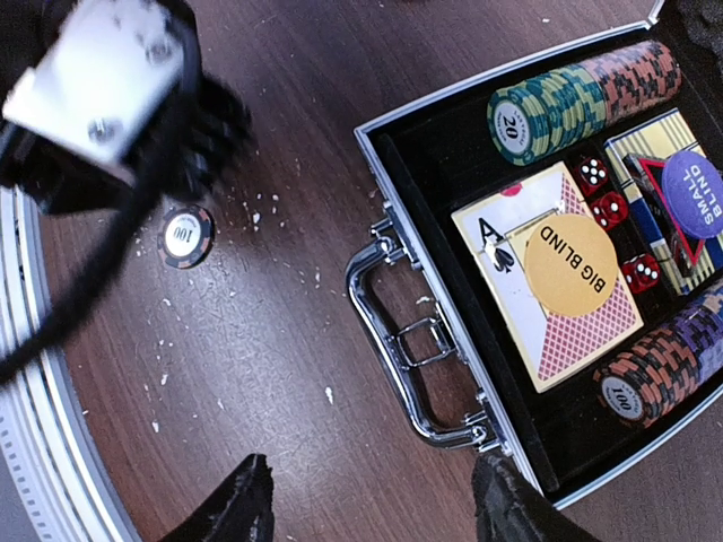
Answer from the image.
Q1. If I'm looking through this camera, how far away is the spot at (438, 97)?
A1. That's 17.0 cm.

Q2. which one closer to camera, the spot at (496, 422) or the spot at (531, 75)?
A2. It looks like the spot at (496, 422) is nearer.

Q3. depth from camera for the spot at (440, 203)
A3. The depth is 18.0 cm.

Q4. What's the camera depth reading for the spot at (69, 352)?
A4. It's 21.6 cm away.

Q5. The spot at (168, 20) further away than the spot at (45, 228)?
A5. no

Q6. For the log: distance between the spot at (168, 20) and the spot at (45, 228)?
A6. Around 25.8 cm, point to point.

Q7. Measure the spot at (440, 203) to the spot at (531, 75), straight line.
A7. They're about 8.8 cm apart.

